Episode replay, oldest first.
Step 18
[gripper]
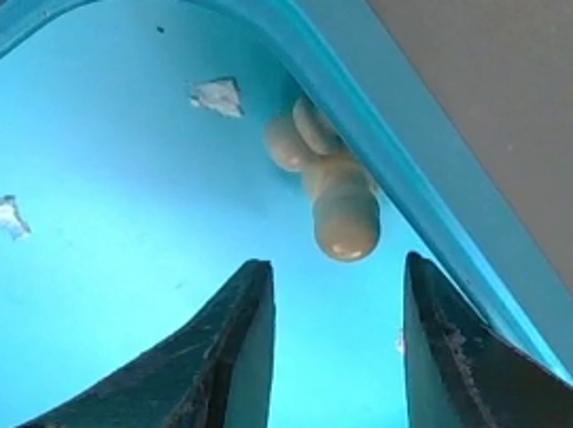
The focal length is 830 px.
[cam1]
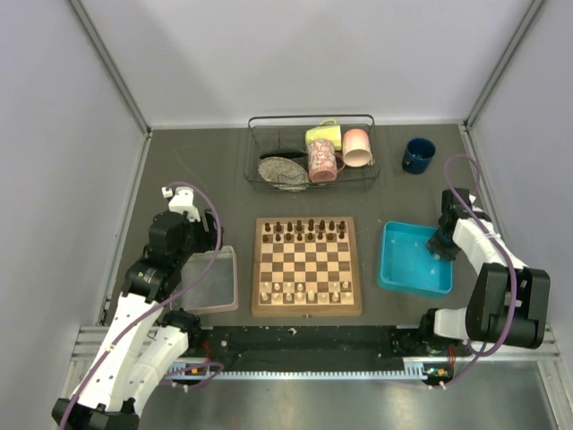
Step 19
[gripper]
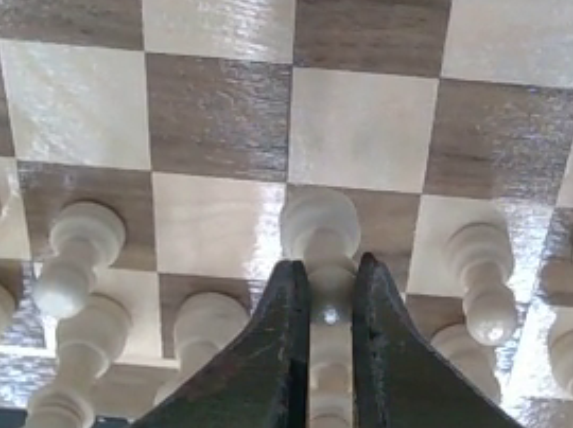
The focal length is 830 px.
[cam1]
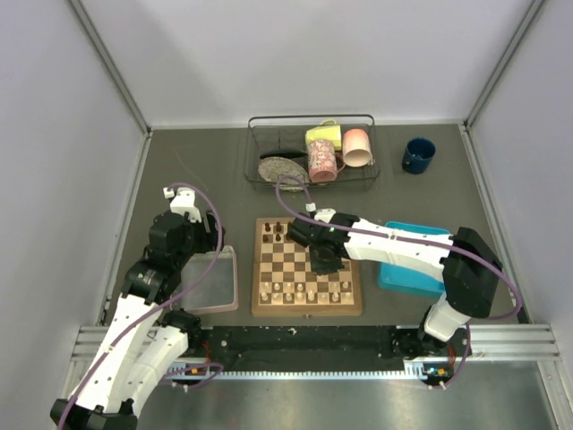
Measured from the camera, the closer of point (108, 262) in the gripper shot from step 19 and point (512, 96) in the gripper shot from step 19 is point (512, 96) in the gripper shot from step 19.
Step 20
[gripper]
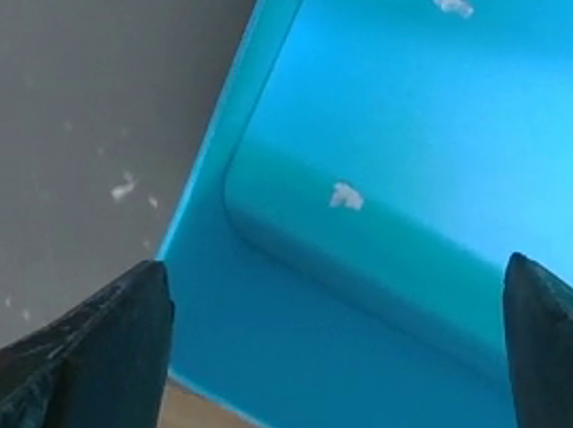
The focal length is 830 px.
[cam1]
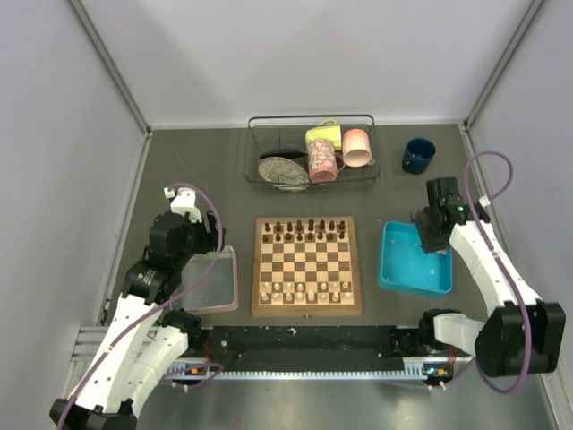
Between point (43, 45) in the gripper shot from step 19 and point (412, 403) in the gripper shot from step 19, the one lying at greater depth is point (43, 45) in the gripper shot from step 19.
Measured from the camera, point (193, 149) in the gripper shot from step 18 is 16 cm away.
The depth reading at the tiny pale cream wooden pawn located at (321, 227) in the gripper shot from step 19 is 16 cm.
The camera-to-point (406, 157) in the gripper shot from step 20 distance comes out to 22 cm.
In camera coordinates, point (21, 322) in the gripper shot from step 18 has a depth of 18 cm.
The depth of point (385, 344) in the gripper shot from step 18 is 18 cm.
